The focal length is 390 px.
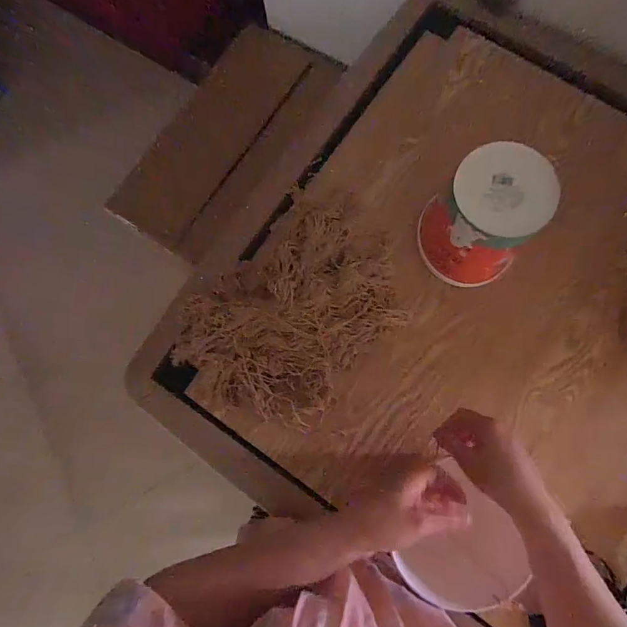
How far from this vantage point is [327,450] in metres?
0.560

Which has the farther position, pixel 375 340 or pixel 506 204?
pixel 375 340

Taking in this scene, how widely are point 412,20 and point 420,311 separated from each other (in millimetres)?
526

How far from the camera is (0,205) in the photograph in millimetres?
367

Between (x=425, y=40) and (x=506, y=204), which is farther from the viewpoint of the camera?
(x=425, y=40)

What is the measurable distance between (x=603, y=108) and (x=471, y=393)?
1.744 feet

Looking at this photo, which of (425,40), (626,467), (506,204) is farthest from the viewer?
(425,40)

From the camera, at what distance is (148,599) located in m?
0.297

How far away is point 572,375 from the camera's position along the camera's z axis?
57.1cm

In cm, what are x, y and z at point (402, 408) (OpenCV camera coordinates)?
(13.2, 14.2, 57.2)

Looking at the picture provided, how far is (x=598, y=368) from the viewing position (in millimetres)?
580

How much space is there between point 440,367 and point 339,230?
262 millimetres

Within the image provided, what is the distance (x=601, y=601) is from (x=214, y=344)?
0.501 m

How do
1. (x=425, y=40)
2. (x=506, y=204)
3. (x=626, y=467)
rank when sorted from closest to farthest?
(x=506, y=204) < (x=626, y=467) < (x=425, y=40)

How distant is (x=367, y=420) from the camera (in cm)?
57.1

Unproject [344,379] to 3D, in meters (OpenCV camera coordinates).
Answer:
(0.046, 0.100, 0.578)

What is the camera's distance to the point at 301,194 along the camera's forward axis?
2.104 feet

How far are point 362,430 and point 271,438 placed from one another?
136 millimetres

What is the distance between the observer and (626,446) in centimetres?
55.2

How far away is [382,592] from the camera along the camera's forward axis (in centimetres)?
36.6

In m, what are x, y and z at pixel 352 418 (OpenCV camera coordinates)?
(0.058, 0.158, 0.571)

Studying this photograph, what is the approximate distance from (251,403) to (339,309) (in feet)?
0.617
